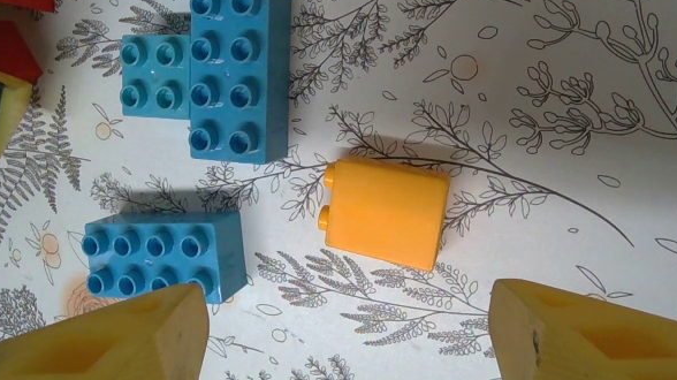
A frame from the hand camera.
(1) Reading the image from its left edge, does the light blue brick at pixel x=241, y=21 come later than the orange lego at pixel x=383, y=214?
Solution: No.
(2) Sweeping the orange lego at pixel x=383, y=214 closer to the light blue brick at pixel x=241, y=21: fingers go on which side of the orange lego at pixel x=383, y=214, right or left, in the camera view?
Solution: Right.
